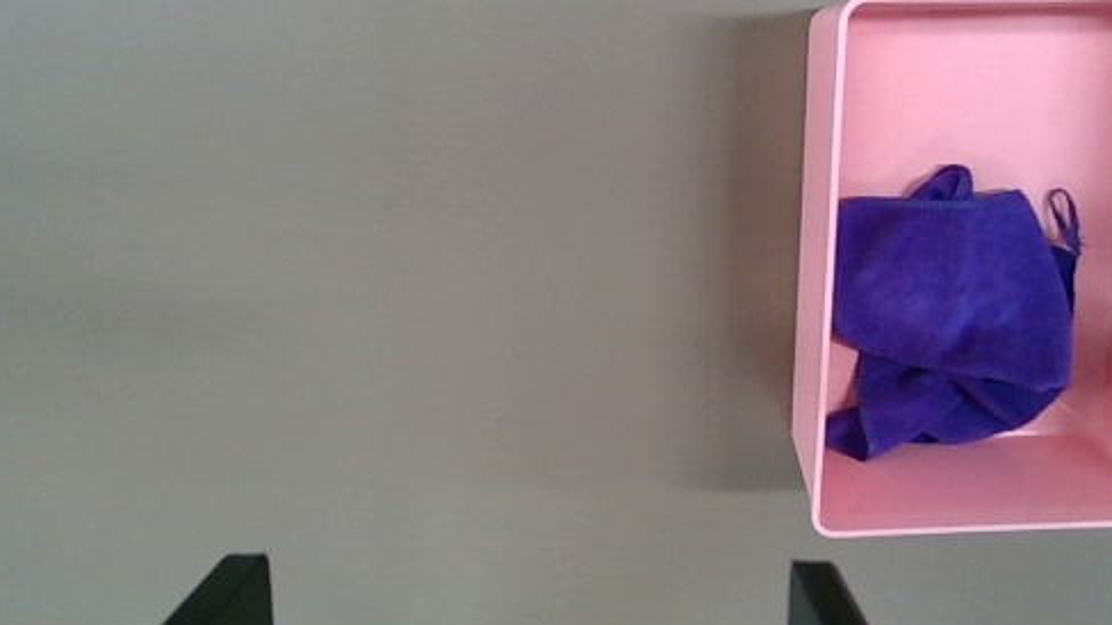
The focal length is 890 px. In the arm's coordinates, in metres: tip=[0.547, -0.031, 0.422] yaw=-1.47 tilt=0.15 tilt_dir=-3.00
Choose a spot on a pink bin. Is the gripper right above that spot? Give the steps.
Pink bin: at (812, 279)
Where the gripper would land: (569, 176)
Gap right in the picture ≈ 0.151 m
Gap up in the picture ≈ -0.059 m
Picture right, in the arm's axes = (cos(yaw), sin(yaw)) = (cos(-1.47), sin(-1.47)) = (0.101, -0.995)
Picture up, in the arm's axes = (-sin(yaw), cos(yaw)) = (0.995, 0.101)
Move = gap right * picture right + gap up * picture up = 0.151 * (0.101, -0.995) + (-0.059) * (0.995, 0.101) = (-0.043, -0.156) m
Target = tip + move = (0.547, -0.031) + (-0.043, -0.156) = (0.504, -0.187) m
Distance to move = sqrt((-0.043)^2 + (-0.156)^2) = 0.162 m
Lined up (within 0.02 m)? 0.162 >= 0.02, so no
